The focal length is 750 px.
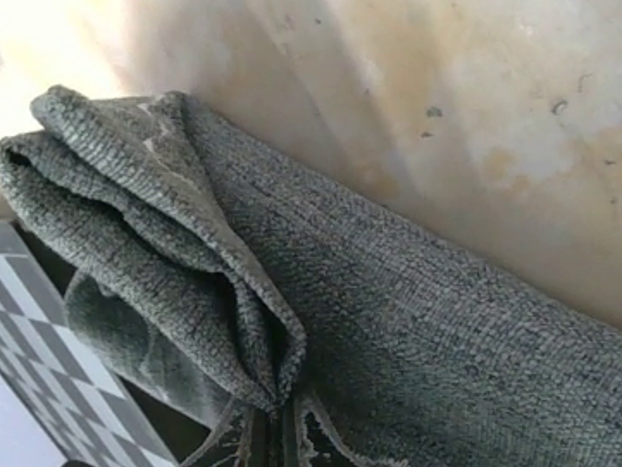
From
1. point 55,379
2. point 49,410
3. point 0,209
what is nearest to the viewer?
point 0,209

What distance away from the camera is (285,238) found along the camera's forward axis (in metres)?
0.146

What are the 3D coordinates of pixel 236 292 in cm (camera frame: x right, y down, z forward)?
(-1.5, 1.2, 14.5)

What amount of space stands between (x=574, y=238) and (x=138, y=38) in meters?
0.107

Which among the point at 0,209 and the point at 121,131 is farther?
the point at 0,209

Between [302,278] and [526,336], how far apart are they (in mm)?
45

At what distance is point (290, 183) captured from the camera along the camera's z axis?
14.6cm

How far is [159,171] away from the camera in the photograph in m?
0.143

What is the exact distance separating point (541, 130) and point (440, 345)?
0.042 metres

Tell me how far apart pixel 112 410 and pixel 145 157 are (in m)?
0.221

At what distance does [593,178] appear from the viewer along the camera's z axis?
105 millimetres

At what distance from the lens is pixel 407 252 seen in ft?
0.435

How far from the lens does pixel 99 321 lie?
6.92 inches

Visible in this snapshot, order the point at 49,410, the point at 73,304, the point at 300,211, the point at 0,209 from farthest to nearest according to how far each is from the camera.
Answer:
1. the point at 49,410
2. the point at 0,209
3. the point at 73,304
4. the point at 300,211

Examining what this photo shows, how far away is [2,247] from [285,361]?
200mm

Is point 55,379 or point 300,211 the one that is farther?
point 55,379

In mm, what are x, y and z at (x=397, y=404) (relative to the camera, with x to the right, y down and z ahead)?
(16, 32, 139)

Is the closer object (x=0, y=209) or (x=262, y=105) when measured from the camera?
(x=262, y=105)

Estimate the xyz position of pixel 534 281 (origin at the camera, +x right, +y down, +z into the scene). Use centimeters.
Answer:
(3.7, 0.8, 12.5)

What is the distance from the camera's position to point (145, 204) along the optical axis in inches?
5.78

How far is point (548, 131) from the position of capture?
0.106 m

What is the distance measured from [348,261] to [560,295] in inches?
1.49

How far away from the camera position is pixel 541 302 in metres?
0.121
